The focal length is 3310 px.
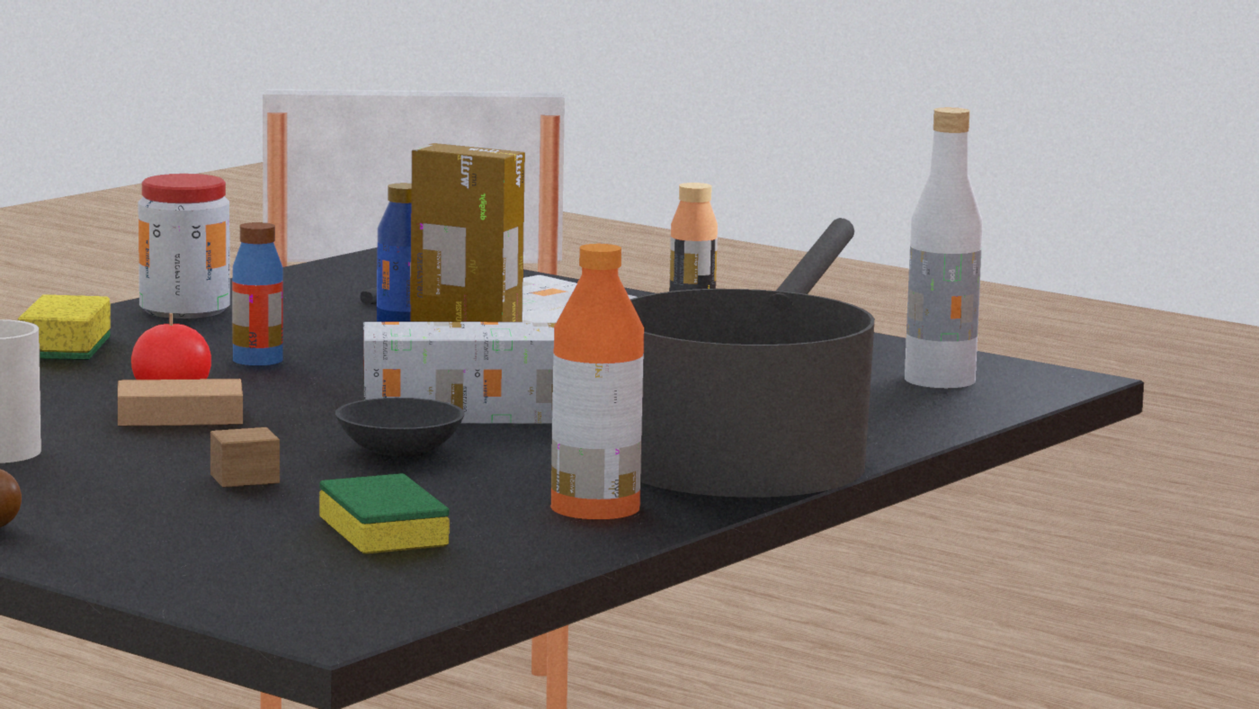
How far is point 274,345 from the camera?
2807mm

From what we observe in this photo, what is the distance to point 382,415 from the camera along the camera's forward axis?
257.8 centimetres

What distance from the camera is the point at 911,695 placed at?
4751 millimetres

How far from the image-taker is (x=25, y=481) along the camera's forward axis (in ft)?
7.969

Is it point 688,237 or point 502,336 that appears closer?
point 502,336

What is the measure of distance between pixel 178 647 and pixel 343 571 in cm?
15.6

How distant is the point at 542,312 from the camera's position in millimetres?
2979

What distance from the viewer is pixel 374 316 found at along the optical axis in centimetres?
300.2

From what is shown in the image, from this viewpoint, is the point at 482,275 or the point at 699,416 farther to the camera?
the point at 482,275

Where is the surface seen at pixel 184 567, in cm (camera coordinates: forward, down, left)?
(222.8, 14.3, 30.0)

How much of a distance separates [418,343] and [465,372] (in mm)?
44

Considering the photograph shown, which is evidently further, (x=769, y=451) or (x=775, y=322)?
(x=775, y=322)

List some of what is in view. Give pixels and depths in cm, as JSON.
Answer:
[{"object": "bottle", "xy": [945, 264], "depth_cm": 275.5}]

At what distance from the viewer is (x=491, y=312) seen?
2.844 m

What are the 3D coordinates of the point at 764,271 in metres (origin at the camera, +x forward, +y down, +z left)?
(7.690, -0.193, -0.315)

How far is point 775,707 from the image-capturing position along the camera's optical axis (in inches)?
184.56

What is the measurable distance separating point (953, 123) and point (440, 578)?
2.434 ft

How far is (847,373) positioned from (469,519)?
0.306 meters
